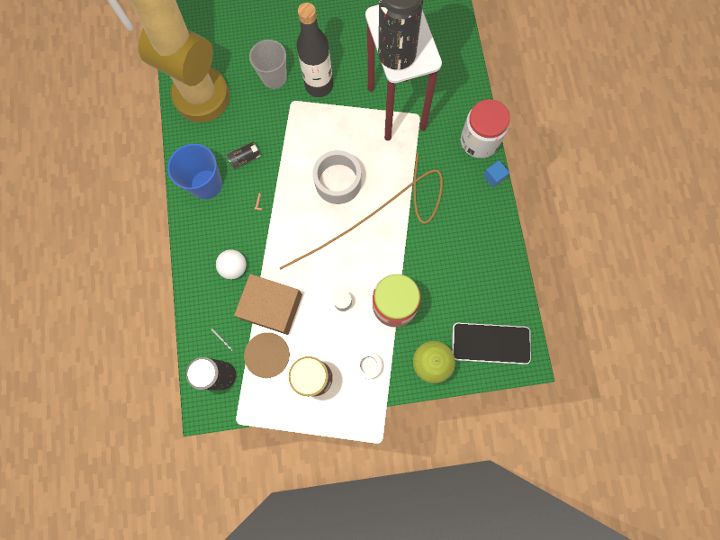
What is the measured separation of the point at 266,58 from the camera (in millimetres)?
1139

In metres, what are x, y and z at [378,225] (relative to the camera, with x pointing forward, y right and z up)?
(1.086, 0.037, 0.089)

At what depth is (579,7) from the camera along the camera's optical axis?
214.2 cm

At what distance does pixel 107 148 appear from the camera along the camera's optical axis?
2.05 metres

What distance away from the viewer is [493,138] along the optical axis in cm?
103.2

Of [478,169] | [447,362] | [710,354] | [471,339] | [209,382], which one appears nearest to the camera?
[209,382]

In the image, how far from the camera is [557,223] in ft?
6.40

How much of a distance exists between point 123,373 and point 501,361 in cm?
137.8

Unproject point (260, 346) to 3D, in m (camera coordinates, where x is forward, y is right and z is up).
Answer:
(1.034, -0.188, -0.144)

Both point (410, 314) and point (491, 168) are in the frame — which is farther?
point (491, 168)

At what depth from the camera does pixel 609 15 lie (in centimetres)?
213.2

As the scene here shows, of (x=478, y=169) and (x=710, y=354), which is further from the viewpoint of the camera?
(x=710, y=354)

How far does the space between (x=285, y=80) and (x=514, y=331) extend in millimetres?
697

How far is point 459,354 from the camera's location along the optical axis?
1.02 meters

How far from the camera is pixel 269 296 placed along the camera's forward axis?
1.00m

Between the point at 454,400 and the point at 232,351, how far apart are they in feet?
3.29

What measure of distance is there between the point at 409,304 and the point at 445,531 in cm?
43.3

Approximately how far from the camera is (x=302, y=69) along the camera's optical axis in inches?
42.33

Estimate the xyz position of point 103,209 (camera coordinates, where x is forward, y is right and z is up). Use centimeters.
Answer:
(199.7, -93.6, 22.2)

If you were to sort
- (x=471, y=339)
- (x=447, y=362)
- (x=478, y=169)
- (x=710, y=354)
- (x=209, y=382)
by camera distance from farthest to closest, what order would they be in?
1. (x=710, y=354)
2. (x=478, y=169)
3. (x=471, y=339)
4. (x=447, y=362)
5. (x=209, y=382)

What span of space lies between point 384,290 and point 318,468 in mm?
1051

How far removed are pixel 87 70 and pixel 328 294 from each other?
167.6 cm

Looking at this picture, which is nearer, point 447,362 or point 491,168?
point 447,362
